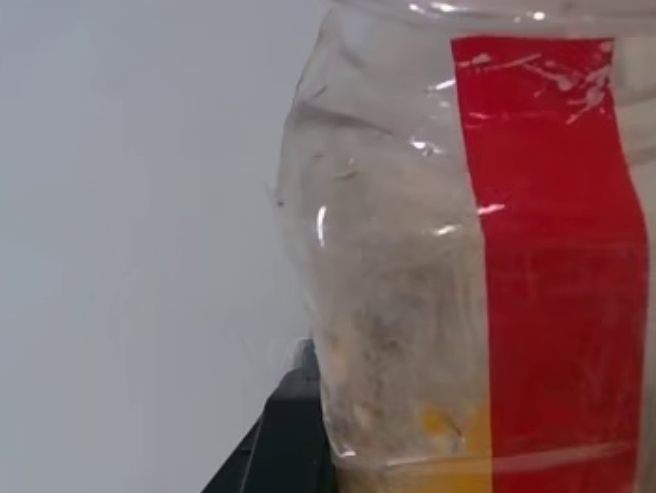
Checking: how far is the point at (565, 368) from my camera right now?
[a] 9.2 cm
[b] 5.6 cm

[b]

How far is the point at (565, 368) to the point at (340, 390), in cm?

2.0 cm

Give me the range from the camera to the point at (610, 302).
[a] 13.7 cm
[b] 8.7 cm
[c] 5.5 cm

[c]

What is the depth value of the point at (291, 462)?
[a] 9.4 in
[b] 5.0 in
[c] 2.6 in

[c]

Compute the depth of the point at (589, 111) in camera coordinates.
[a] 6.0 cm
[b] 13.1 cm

[a]

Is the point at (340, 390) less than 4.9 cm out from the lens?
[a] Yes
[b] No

[b]

